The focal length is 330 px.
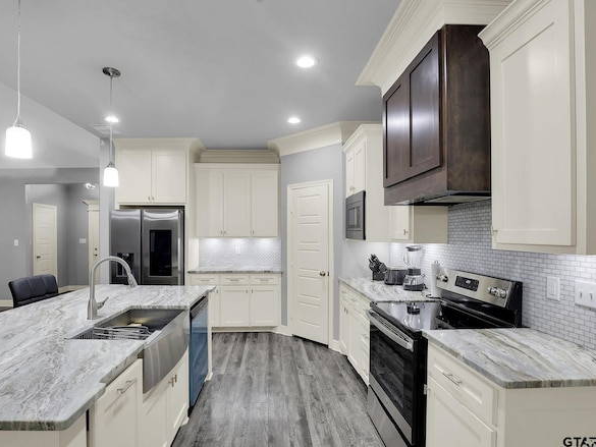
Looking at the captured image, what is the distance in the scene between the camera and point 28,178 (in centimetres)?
602

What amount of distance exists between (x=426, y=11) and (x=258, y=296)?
3.73 meters

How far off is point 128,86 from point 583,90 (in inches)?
117

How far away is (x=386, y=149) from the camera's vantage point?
2.42 meters

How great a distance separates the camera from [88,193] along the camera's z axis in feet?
23.9

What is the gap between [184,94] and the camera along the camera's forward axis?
116 inches

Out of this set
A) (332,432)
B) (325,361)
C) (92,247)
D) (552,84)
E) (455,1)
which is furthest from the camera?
(92,247)

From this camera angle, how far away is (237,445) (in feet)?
7.19

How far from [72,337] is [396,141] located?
2.20 meters

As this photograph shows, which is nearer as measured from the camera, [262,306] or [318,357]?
[318,357]

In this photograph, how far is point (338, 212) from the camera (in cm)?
393

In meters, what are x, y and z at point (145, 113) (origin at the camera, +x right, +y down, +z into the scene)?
(-1.58, -1.14, 3.40)

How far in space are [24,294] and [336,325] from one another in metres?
3.02

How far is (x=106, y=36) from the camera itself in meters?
2.05

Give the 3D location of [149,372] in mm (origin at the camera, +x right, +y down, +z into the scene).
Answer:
(-751, 750, 1657)

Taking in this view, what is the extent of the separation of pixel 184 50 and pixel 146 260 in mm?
2716

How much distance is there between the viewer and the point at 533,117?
1.36m

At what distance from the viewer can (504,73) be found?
153cm

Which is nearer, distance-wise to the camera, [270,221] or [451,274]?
[451,274]

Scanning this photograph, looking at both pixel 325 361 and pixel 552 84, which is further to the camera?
pixel 325 361

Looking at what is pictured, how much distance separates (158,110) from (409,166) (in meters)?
2.57

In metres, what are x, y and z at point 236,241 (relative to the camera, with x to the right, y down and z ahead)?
(-0.94, 0.28, 5.07)

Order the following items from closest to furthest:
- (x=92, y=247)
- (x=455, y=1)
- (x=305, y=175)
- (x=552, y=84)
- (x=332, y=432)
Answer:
(x=552, y=84) → (x=455, y=1) → (x=332, y=432) → (x=305, y=175) → (x=92, y=247)
